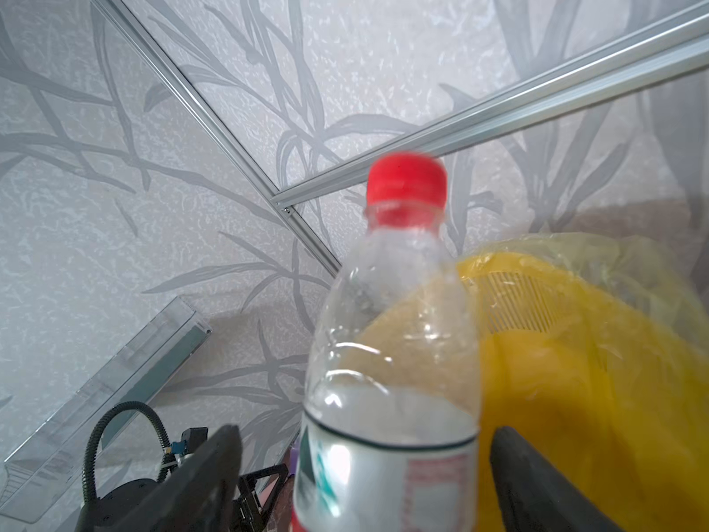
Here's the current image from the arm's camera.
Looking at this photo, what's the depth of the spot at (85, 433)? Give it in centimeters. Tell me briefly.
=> Relative to the camera, the spot at (85, 433) sits at a depth of 56.5 centimeters.
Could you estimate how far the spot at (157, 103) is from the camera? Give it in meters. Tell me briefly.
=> The spot at (157, 103) appears at a camera distance of 0.626 meters.
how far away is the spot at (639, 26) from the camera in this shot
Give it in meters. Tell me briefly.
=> The z-distance from the camera to the spot at (639, 26) is 0.217 meters.
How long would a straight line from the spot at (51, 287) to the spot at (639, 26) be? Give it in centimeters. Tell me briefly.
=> The estimated distance from the spot at (639, 26) to the spot at (51, 287) is 83.9 centimeters.
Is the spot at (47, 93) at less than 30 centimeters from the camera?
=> No.
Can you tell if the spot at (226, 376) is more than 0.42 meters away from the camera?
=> Yes.
